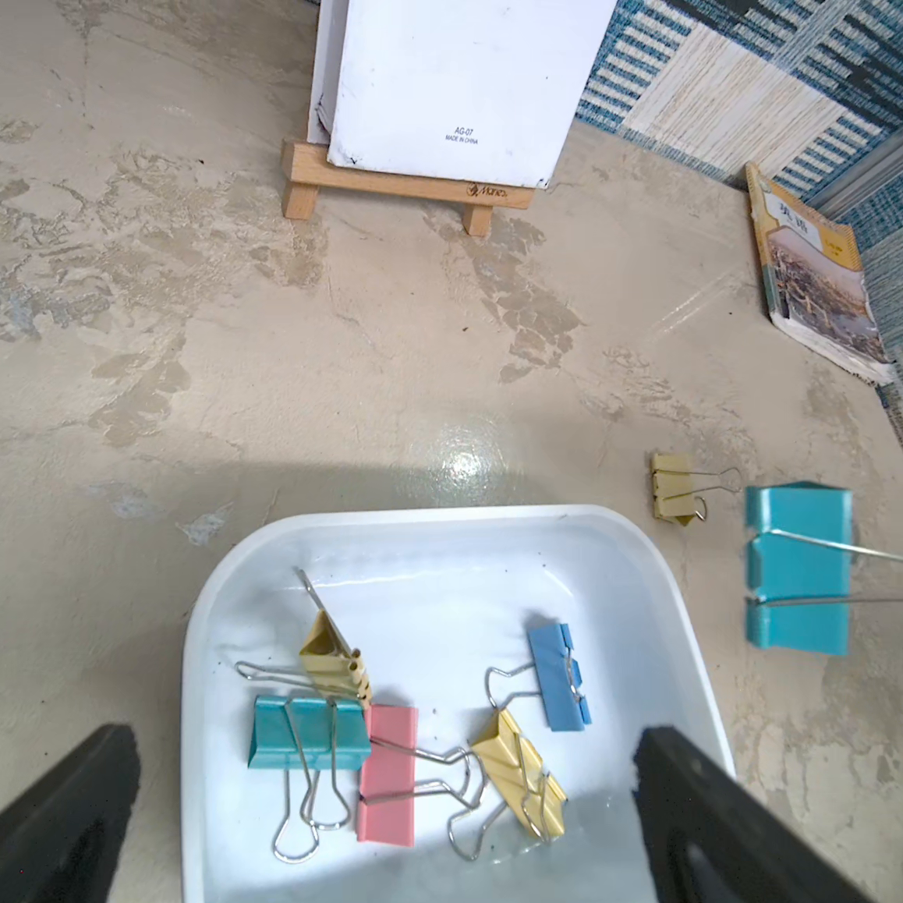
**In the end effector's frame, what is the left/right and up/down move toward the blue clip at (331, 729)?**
To center the blue clip at (331, 729) on the tool axis, the gripper moves 3 cm to the left and 12 cm down.

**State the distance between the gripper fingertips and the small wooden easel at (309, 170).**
The Euclidean distance from the gripper fingertips to the small wooden easel at (309, 170) is 31 cm.

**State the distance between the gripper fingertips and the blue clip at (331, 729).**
The Euclidean distance from the gripper fingertips to the blue clip at (331, 729) is 15 cm.

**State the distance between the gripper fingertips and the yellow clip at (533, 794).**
The Euclidean distance from the gripper fingertips to the yellow clip at (533, 794) is 20 cm.

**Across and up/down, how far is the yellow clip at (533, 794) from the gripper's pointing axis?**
The sideways and vertical offset from the gripper's axis to the yellow clip at (533, 794) is 7 cm to the right and 16 cm down.

